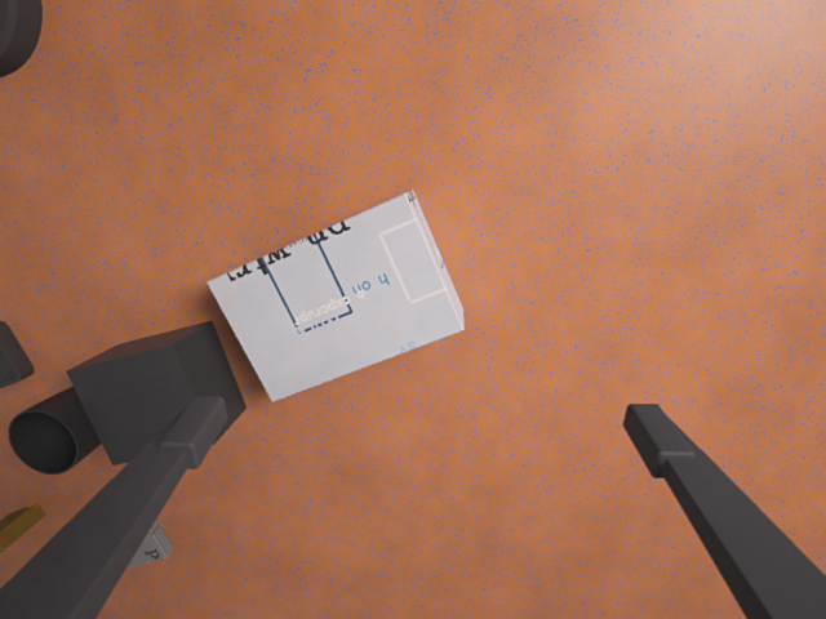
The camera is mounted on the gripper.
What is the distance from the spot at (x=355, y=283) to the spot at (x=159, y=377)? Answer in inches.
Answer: 5.5 inches
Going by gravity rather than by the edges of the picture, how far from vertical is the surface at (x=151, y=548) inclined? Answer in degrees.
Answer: 89 deg
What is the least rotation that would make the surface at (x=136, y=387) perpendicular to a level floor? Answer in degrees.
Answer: 90 deg
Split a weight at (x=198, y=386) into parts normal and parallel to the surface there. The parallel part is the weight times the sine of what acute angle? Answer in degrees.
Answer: 89 deg
